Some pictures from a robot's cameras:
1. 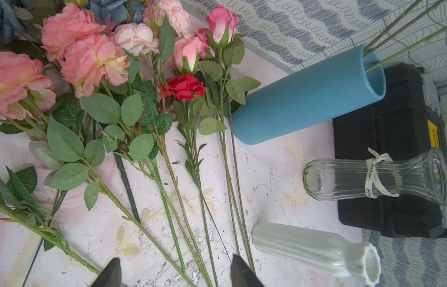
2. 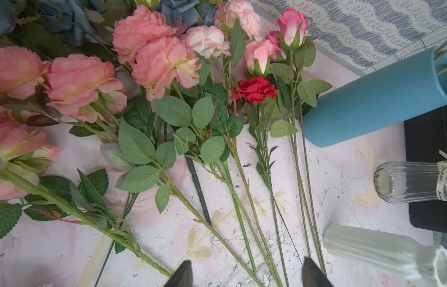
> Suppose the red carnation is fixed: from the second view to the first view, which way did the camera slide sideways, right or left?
right
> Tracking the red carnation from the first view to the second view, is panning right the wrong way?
no
